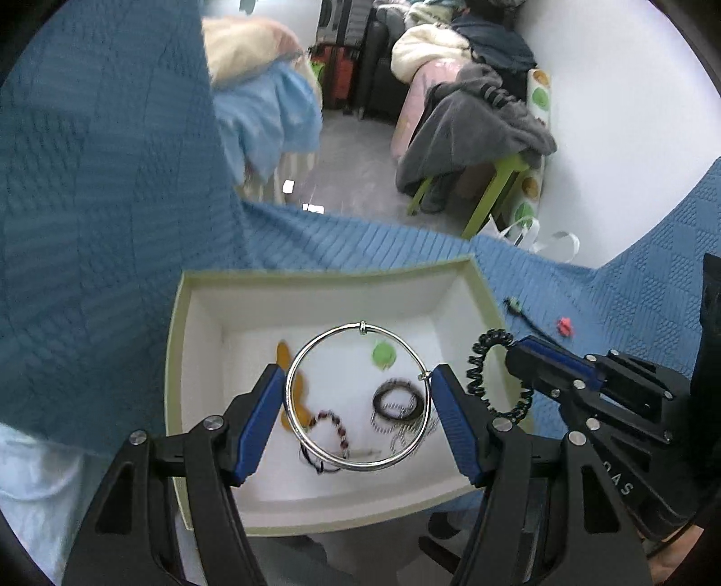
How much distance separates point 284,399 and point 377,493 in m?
0.177

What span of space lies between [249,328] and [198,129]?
0.215m

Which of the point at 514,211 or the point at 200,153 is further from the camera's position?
the point at 514,211

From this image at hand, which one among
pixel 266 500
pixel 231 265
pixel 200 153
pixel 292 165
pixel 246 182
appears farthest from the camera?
pixel 292 165

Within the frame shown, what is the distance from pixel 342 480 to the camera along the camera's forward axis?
0.214 metres

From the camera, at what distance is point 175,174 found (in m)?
0.196

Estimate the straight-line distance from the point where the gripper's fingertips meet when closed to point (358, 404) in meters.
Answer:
0.141

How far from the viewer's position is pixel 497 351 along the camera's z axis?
0.666 feet

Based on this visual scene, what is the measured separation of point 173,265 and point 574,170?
1014 millimetres

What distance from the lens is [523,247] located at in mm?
499

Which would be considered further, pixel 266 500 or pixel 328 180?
pixel 328 180

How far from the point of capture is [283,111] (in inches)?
18.08

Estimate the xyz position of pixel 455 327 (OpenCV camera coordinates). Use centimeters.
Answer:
(9.6, 2.9, 25.7)

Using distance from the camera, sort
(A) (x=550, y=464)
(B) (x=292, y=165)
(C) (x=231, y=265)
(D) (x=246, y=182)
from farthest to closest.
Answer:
(B) (x=292, y=165) > (D) (x=246, y=182) > (C) (x=231, y=265) > (A) (x=550, y=464)

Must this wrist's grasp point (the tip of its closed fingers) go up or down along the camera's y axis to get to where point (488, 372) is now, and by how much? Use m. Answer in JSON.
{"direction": "down", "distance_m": 0.029}

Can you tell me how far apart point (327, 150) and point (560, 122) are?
3.286 ft

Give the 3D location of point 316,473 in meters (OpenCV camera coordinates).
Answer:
(-0.037, 0.160, 0.214)

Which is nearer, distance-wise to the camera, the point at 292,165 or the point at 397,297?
the point at 397,297

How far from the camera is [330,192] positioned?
1.003 meters

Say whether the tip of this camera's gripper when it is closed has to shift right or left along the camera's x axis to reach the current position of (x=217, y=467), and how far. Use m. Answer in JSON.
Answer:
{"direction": "left", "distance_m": 0.037}

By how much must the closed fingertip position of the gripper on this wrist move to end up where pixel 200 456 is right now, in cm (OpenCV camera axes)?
(-4.2, 0.8, -7.3)

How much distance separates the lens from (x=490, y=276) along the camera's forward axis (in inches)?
13.82

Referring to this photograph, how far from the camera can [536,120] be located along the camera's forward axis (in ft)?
1.887

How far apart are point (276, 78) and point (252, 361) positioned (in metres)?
0.504

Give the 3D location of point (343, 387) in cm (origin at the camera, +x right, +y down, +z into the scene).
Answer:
(-1.4, 8.7, 25.9)

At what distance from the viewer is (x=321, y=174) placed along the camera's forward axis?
3.453 ft

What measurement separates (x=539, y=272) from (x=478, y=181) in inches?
31.56
